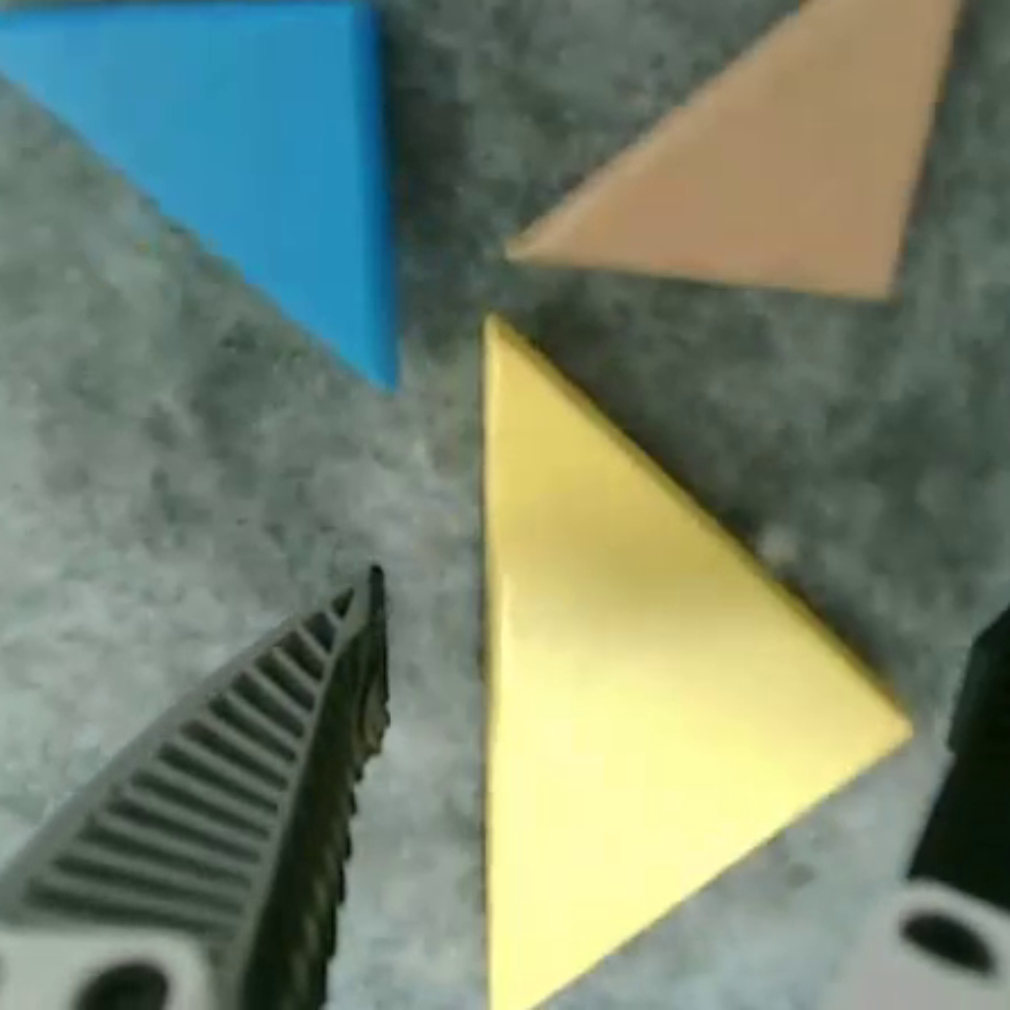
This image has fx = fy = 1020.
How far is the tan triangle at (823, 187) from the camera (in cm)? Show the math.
Real size: about 3.0 cm
Edge pixels: (726, 69), (895, 274)
Size in pixels = sqrt((895 - 726)^2 + (274 - 69)^2) = 266 px
Distance from the camera = focal length * real size / size in pixels = 1020 * 3.0 / 266 = 11.5 cm
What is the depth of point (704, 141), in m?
0.110
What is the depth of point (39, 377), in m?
0.125
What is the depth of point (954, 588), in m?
0.138
